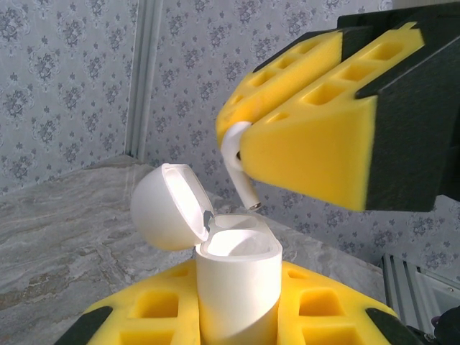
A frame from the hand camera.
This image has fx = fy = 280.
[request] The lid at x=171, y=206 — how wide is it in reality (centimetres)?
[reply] approximately 2 cm
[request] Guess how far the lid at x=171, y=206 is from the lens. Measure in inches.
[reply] approximately 3 in
